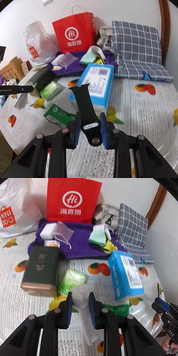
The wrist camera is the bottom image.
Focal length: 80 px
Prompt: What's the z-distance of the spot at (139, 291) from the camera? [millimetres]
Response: 209 mm.

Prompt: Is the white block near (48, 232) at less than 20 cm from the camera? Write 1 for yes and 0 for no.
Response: 0

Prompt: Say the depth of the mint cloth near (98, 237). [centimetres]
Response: 32.2 cm.

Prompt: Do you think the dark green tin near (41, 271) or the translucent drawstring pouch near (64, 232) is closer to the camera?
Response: The dark green tin.

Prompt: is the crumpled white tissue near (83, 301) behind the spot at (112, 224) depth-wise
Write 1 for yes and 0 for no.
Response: 0

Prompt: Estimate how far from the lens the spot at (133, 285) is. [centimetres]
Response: 21.0 cm.

